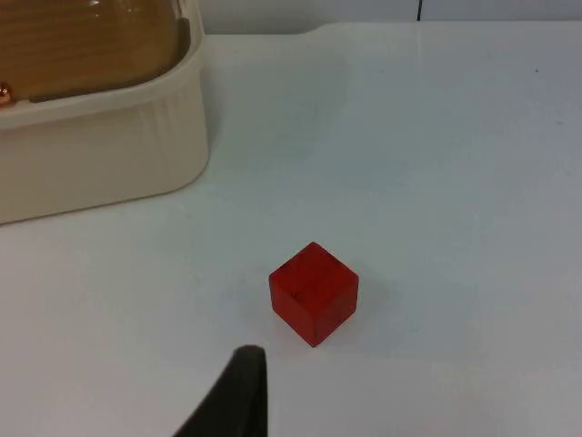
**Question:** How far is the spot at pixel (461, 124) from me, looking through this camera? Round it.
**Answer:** 59 cm.

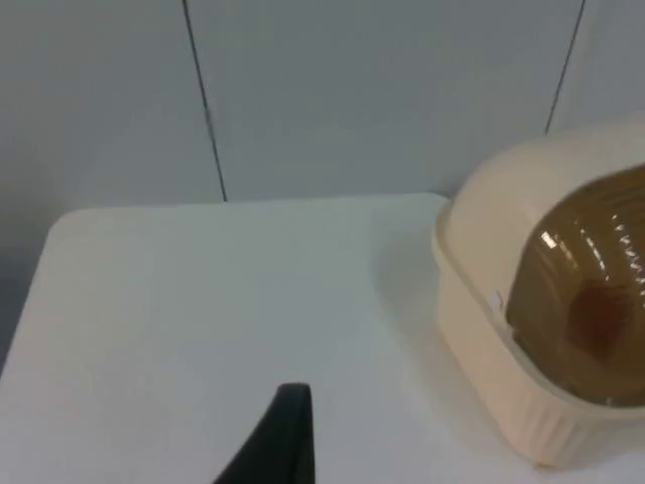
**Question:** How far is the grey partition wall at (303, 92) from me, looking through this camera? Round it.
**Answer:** 68 cm.

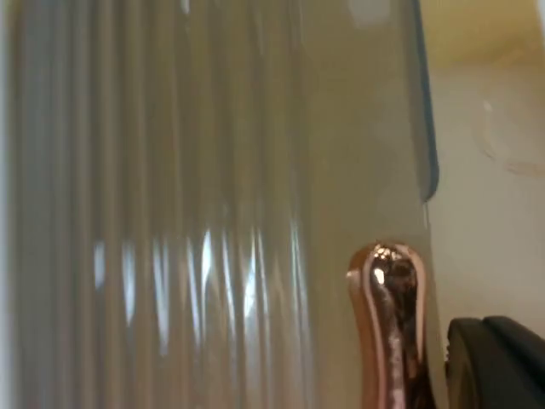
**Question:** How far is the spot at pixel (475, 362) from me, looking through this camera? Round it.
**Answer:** 10 cm.

